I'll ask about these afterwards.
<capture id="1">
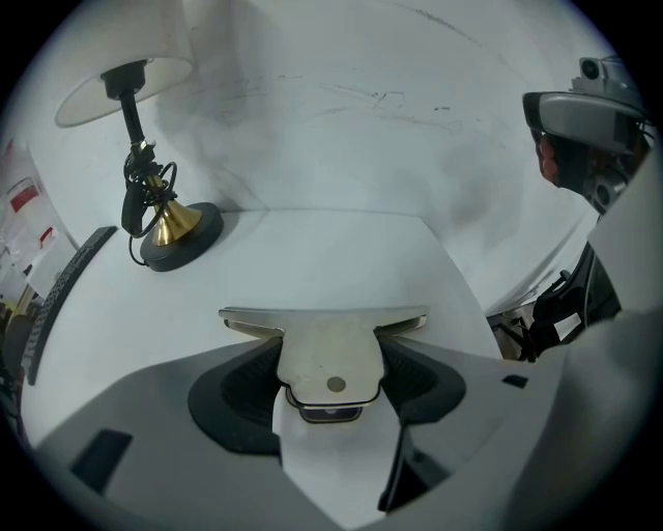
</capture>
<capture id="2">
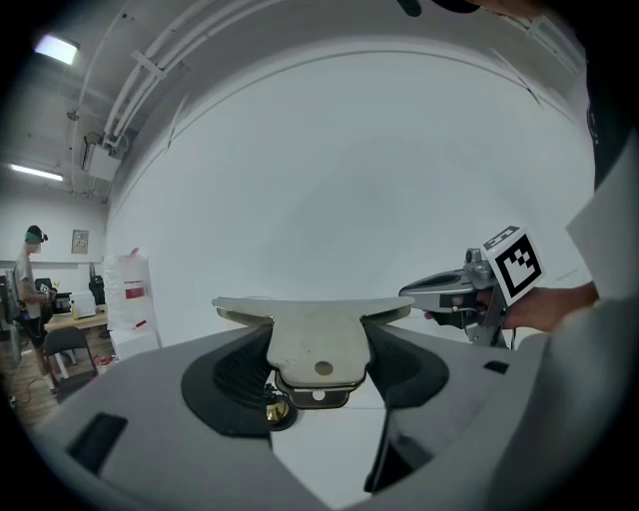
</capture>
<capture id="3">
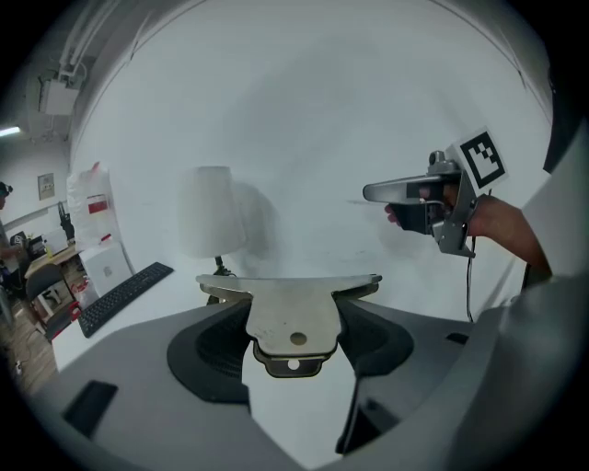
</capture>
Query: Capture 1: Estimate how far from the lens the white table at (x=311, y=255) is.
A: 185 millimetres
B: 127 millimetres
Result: A
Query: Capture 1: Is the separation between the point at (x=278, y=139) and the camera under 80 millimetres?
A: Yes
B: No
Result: B
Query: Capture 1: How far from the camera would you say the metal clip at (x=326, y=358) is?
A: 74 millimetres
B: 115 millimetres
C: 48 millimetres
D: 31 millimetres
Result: A
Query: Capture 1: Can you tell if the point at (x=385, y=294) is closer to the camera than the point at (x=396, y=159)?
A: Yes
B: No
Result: A
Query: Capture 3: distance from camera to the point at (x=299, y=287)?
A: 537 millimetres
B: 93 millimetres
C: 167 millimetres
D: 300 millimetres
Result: B
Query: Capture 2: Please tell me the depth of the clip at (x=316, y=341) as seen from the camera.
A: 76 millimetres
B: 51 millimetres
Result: A
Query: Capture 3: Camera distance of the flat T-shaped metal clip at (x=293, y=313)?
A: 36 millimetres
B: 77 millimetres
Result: B
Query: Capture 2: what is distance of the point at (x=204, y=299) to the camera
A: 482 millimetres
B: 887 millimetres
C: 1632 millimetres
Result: A
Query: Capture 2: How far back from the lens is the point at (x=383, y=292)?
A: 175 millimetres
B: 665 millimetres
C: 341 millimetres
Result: C
